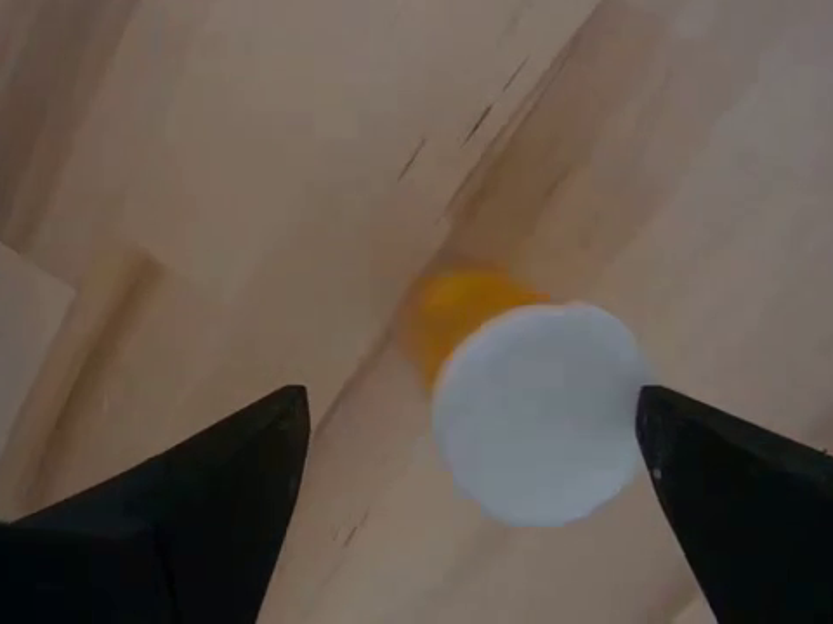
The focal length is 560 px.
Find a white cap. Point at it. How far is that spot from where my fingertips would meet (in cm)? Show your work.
Where the fingertips would meet: at (480, 415), depth ≈ 11.0 cm
White cap: at (542, 380), depth ≈ 10.5 cm
Ahead = object depth − fingertip depth = 10.5 − 11.0 = -0.5 cm
Right of the fingertips ≈ 1.1 cm
Down from the fingertips ≈ -0.7 cm
Total distance = √(ahead² + right² + down²) = √((-0.5)² + 1.1² + (-0.7)²) = 1.4 cm
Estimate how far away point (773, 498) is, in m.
0.072
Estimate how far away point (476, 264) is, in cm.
16.9
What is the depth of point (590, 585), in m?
0.194
